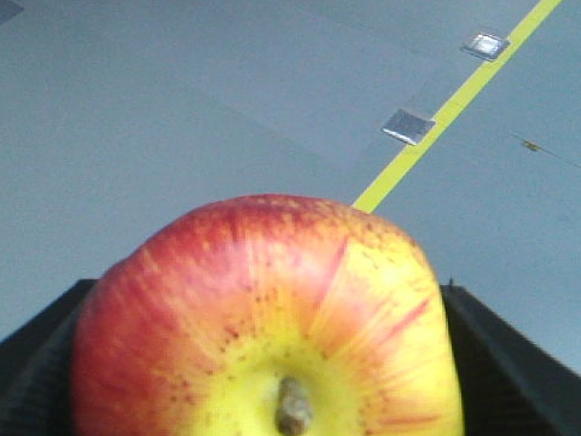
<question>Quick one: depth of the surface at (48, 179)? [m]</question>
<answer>roughly 1.49 m</answer>
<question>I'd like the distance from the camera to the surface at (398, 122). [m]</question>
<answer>roughly 1.55 m</answer>
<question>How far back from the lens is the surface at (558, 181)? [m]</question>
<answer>roughly 1.64 m</answer>
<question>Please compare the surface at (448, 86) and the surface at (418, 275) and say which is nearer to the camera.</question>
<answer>the surface at (418, 275)</answer>
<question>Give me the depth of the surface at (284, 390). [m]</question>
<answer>roughly 0.10 m</answer>
